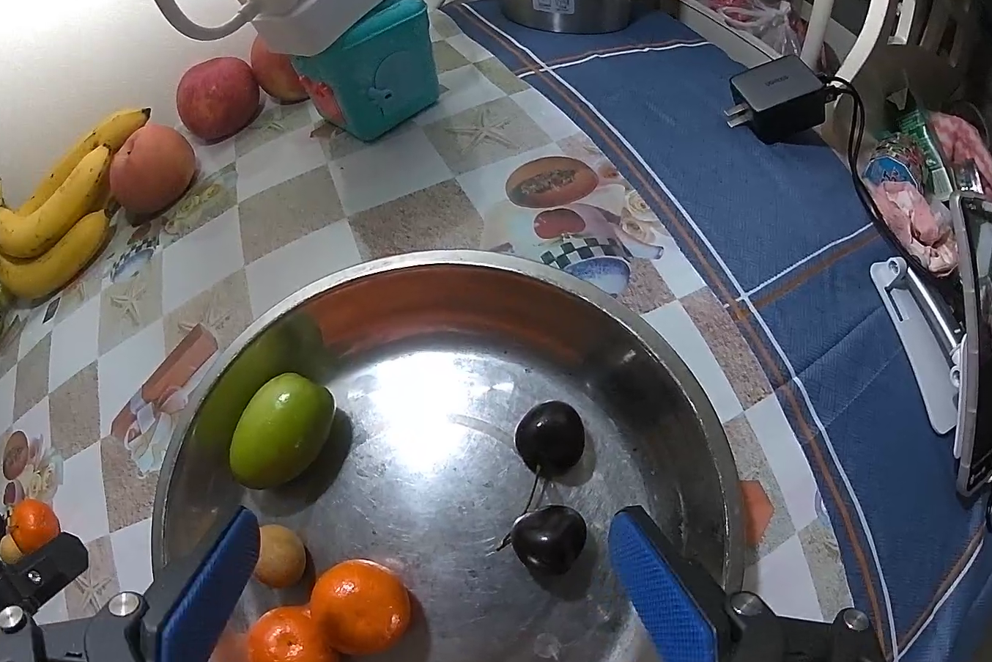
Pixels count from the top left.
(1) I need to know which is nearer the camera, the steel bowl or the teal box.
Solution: The steel bowl.
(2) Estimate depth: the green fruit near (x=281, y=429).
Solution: 17.0 cm.
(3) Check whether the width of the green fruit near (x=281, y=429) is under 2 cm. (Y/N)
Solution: N.
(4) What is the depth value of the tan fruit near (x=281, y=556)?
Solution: 16.4 cm.
